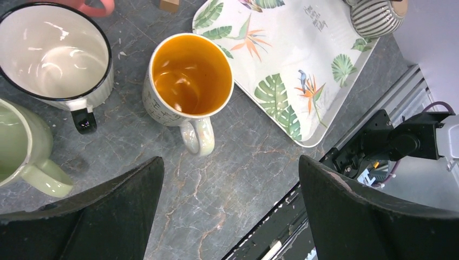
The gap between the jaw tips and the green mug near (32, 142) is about 18.2 centimetres.
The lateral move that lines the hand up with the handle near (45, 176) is 17.0 centimetres left.
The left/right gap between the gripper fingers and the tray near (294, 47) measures 11.7 centimetres right.
